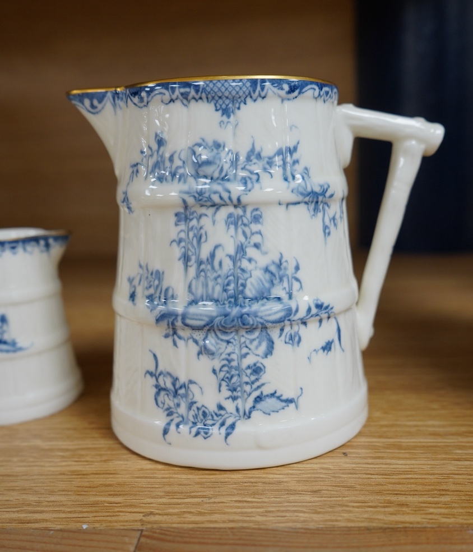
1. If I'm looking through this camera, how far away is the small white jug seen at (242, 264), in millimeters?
339 mm.
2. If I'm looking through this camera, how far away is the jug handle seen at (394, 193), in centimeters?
37.4 cm.
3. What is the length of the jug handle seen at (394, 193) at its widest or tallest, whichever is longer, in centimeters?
9.4 cm.
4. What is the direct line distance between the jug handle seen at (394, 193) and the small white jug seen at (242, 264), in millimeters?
77 mm.
